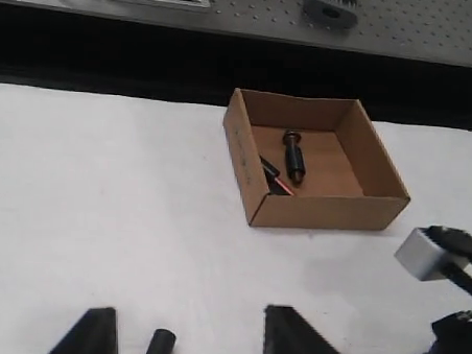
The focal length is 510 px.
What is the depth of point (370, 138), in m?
0.55
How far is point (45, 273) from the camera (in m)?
0.41
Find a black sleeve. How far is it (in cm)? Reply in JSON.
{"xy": [158, 353], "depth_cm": 37.6}
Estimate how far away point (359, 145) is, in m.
0.57
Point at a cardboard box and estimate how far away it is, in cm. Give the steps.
Pixel: (314, 199)
Endpoints: (230, 157), (391, 163)
Span in pixels = sqrt((391 - 230)^2 + (163 - 157)^2) = 161 px
Actual span ≈ 16.2 cm
Distance = focal length * actual span / span in pixels = 510 * 16.2 / 161 = 51.3 cm
